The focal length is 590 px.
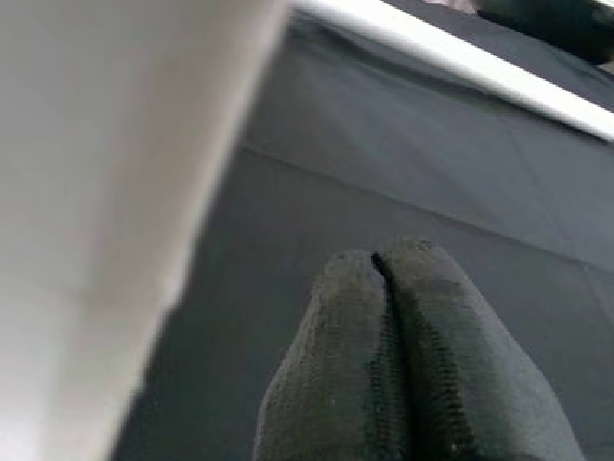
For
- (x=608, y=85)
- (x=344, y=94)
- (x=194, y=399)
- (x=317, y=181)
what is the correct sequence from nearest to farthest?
(x=194, y=399) < (x=317, y=181) < (x=344, y=94) < (x=608, y=85)

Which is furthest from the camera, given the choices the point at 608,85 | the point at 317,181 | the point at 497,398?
the point at 608,85

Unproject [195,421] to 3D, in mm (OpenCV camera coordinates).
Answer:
(-31, 53, 168)

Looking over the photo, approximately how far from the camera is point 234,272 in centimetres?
22.3

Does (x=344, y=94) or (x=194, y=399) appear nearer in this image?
(x=194, y=399)

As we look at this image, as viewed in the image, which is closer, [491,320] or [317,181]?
[491,320]

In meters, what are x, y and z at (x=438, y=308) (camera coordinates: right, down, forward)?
(0.016, 0.010, 0.073)

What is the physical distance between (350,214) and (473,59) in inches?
10.98

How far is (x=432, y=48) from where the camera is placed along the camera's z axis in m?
0.493

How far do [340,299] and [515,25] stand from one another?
0.893 meters

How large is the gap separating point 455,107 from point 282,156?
215mm

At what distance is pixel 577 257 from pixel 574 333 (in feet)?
0.263

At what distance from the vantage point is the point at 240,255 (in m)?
0.234

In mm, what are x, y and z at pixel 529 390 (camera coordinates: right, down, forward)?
(24, 17, 63)

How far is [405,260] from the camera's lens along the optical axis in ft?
0.280

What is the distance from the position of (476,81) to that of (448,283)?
473 mm

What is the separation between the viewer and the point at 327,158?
13.03 inches

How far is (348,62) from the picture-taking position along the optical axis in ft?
1.534

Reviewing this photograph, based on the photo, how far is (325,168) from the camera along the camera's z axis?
0.321m

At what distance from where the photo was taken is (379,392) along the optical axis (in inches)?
2.56

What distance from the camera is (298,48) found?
0.454 metres

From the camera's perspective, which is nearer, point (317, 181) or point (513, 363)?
point (513, 363)
